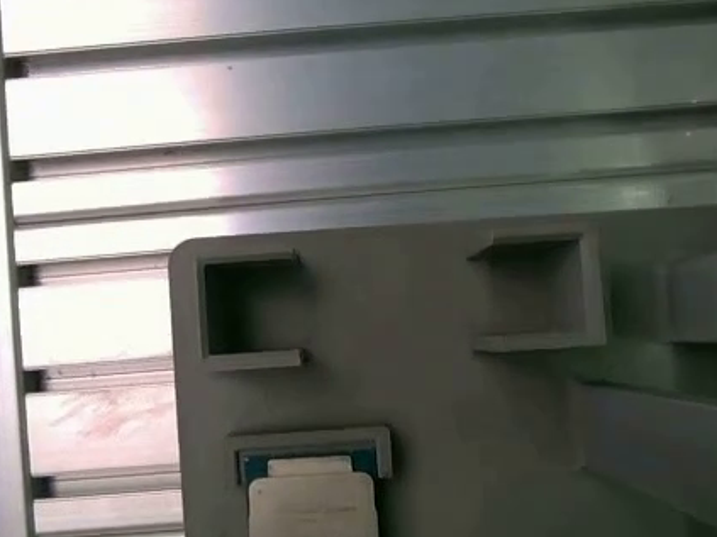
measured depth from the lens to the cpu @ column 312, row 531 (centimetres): 22.0
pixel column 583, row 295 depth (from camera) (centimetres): 21.0
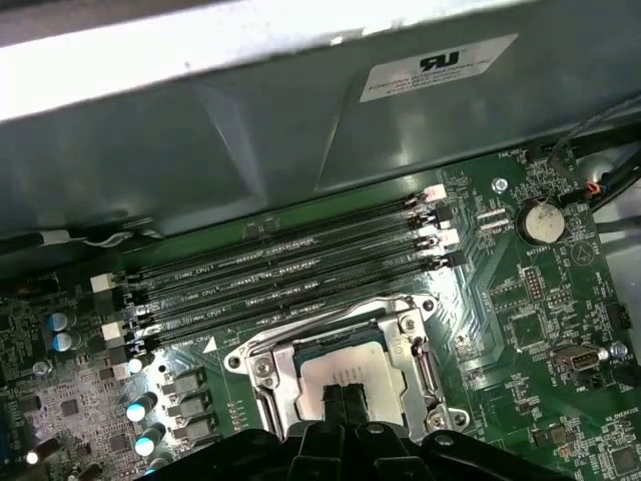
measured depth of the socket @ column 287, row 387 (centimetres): 17.8
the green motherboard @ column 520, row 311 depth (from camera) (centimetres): 19.5
